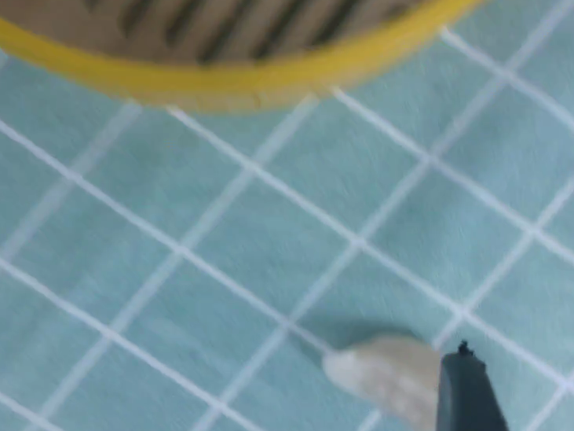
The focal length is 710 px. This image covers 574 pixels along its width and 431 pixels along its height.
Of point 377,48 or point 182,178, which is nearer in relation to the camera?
point 377,48

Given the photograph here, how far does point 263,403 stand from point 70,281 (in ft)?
0.272

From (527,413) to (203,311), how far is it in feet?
0.408

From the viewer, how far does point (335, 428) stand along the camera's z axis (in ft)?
0.851

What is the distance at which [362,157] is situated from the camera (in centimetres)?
25.9

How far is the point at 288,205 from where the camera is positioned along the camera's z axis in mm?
258

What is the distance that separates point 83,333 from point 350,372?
0.098 meters

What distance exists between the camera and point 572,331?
0.854 feet

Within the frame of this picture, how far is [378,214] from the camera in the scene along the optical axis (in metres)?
0.259

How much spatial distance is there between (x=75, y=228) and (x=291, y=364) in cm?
9.2

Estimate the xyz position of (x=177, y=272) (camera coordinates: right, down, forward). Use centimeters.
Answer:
(-4.0, 2.1, 25.8)

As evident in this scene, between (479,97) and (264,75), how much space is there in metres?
0.101

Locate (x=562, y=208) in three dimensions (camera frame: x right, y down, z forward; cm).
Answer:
(10.0, -0.2, 25.9)

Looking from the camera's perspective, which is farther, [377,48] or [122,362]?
[122,362]

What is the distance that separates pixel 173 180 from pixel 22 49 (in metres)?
0.079

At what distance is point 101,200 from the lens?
10.14 inches

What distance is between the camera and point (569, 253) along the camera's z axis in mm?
260

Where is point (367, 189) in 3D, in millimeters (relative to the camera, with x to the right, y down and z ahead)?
(29, -9, 259)

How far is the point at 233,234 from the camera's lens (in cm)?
25.8

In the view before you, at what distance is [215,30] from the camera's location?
0.255m
